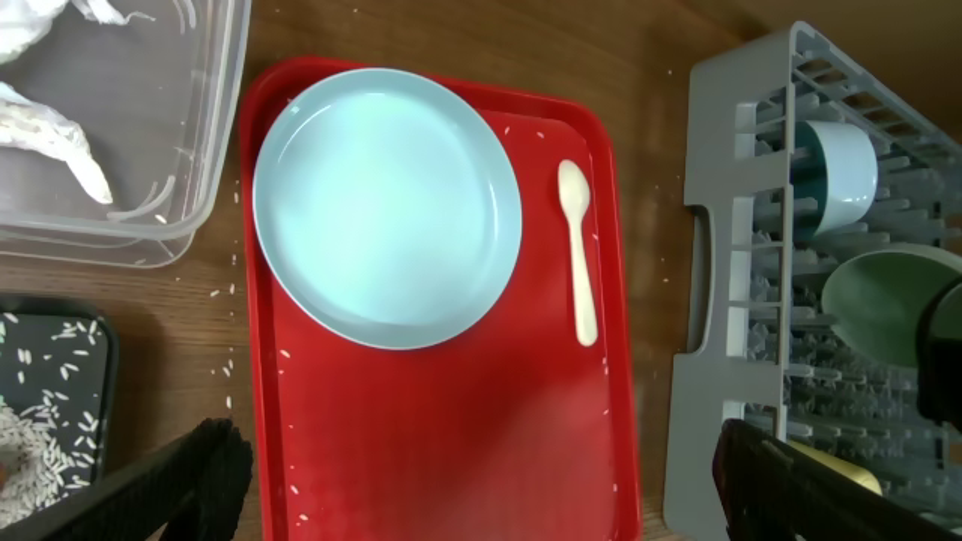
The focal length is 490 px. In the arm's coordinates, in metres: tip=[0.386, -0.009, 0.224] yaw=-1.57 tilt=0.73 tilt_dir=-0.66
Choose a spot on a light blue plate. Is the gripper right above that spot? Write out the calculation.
Light blue plate: at (387, 203)
Spot straight below the gripper: (293, 357)
Error right in the image ≈ 0.054 m
Error up in the image ≈ 0.102 m
Image right, in the arm's axes = (cos(yaw), sin(yaw)) = (cos(-1.57), sin(-1.57)) = (0.001, -1.000)
Image up, in the arm's axes = (-sin(yaw), cos(yaw)) = (1.000, 0.001)
Move = error right × image right + error up × image up = 0.054 × (0.001, -1.000) + 0.102 × (1.000, 0.001) = (0.102, -0.054) m
Target = tip + move = (0.386, -0.009) + (0.102, -0.054) = (0.488, -0.063) m
Distance to move = √(0.102² + (-0.054)²) = 0.115 m
Lined up (within 0.02 m)? 0.115 ≥ 0.02, so no
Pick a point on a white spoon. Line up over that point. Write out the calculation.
White spoon: at (577, 271)
Spot straight below the gripper: (293, 357)
Error right in the image ≈ 0.223 m
Error up in the image ≈ 0.067 m
Image right, in the arm's axes = (cos(yaw), sin(yaw)) = (cos(-1.57), sin(-1.57)) = (0.001, -1.000)
Image up, in the arm's axes = (-sin(yaw), cos(yaw)) = (1.000, 0.001)
Move = error right × image right + error up × image up = 0.223 × (0.001, -1.000) + 0.067 × (1.000, 0.001) = (0.067, -0.223) m
Target = tip + move = (0.386, -0.009) + (0.067, -0.223) = (0.453, -0.232) m
Distance to move = √(0.067² + (-0.223)²) = 0.233 m
Already lined up (within 0.02 m)? 0.233 ≥ 0.02, so no
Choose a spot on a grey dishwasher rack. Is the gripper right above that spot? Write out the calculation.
Grey dishwasher rack: at (705, 301)
Spot straight below the gripper: (293, 357)
Error right in the image ≈ 0.375 m
Error up in the image ≈ 0.046 m
Image right, in the arm's axes = (cos(yaw), sin(yaw)) = (cos(-1.57), sin(-1.57)) = (0.001, -1.000)
Image up, in the arm's axes = (-sin(yaw), cos(yaw)) = (1.000, 0.001)
Move = error right × image right + error up × image up = 0.375 × (0.001, -1.000) + 0.046 × (1.000, 0.001) = (0.046, -0.375) m
Target = tip + move = (0.386, -0.009) + (0.046, -0.375) = (0.432, -0.384) m
Distance to move = √(0.046² + (-0.375)²) = 0.378 m
Lined up (within 0.02 m)? 0.378 ≥ 0.02, so no
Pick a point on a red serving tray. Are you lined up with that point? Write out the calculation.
Red serving tray: at (453, 436)
Spot straight below the gripper: (293, 357)
Error right in the image ≈ 0.111 m
Error up in the image ≈ -0.059 m
Image right, in the arm's axes = (cos(yaw), sin(yaw)) = (cos(-1.57), sin(-1.57)) = (0.001, -1.000)
Image up, in the arm's axes = (-sin(yaw), cos(yaw)) = (1.000, 0.001)
Move = error right × image right + error up × image up = 0.111 × (0.001, -1.000) + (-0.059) × (1.000, 0.001) = (-0.059, -0.111) m
Target = tip + move = (0.386, -0.009) + (-0.059, -0.111) = (0.327, -0.120) m
Distance to move = √((-0.059)² + (-0.111)²) = 0.126 m
Lined up (within 0.02 m)? 0.126 ≥ 0.02, so no
